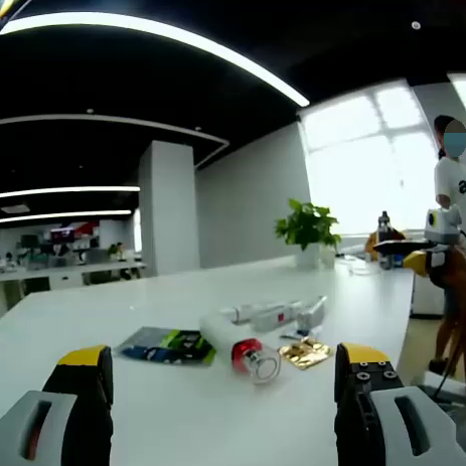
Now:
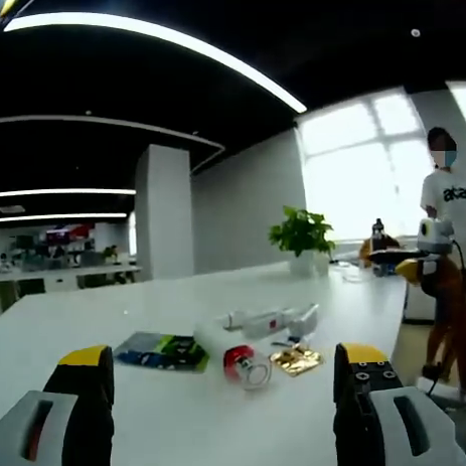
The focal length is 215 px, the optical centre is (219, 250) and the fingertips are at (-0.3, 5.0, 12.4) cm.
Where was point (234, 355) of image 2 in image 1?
[241, 349]
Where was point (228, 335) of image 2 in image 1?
[236, 329]
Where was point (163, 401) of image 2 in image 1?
[169, 396]
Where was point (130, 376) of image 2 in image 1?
[136, 372]
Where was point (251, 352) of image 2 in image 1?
[259, 346]
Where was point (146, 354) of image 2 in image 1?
[152, 349]
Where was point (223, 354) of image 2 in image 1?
[231, 348]
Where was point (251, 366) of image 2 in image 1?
[259, 360]
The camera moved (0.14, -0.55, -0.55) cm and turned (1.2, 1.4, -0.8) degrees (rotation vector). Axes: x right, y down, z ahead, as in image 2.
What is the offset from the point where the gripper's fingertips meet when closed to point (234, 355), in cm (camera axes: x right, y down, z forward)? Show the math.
In image 1: (241, 349)
Lens distortion: too large to triangulate
Estimated depth ~ 24.3 cm
Right of the camera ~ 1.8 cm
Down from the camera ~ 13.1 cm
From the fingertips = (right, down, depth) - fingertips = (1.8, 13.1, 24.3) - (-0.3, 5.0, 12.4) = (2.1, 8.1, 11.9) cm
If I closed now, would that point be between the fingertips? no
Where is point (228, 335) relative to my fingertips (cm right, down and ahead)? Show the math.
In image 1: (236, 329)
Lens distortion: small
With the camera's turn undone = (236, 329) rotated by (-1.2, -1.4, 0.8) degrees = (230, 334)
Parallax in x = 230 - 228 = 2 px, too small to triangulate
Estimated depth ~ 29.3 cm
Right of the camera ~ 1.4 cm
Down from the camera ~ 12.4 cm
From the fingertips = (right, down, depth) - fingertips = (1.4, 12.4, 29.3) - (-0.3, 5.0, 12.4) = (1.7, 7.4, 16.9) cm
If I closed now, would that point be between the fingertips? no
